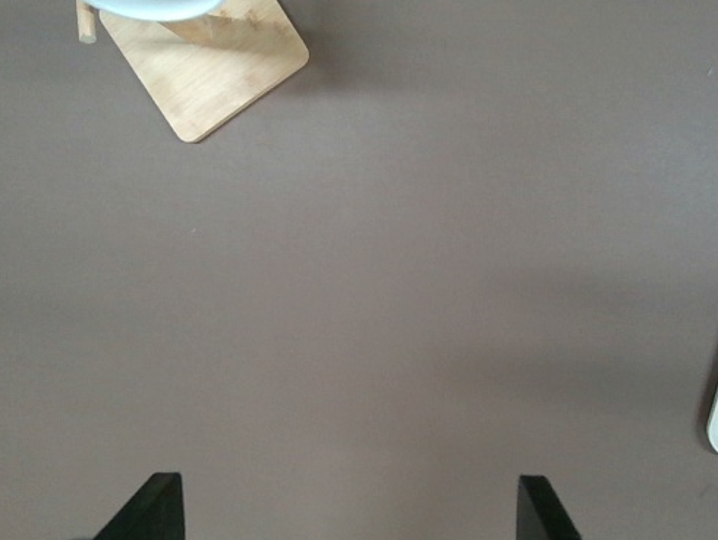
[request] dist the rack located at <211, 66> to the spot at pixel <236, 16>? Roughly is fine.
[reply] 5 centimeters
[request] Range to the rack located at <211, 66>? Roughly is fine.
[reply] 59 centimeters
[request] nearer the camera? the spot at pixel <129, 2> or the spot at pixel <75, 229>
[reply] the spot at pixel <129, 2>
[request] Checking: how far is the spot at pixel <75, 229> from the spot at pixel <460, 502>? Roughly is fine.
[reply] 52 centimeters
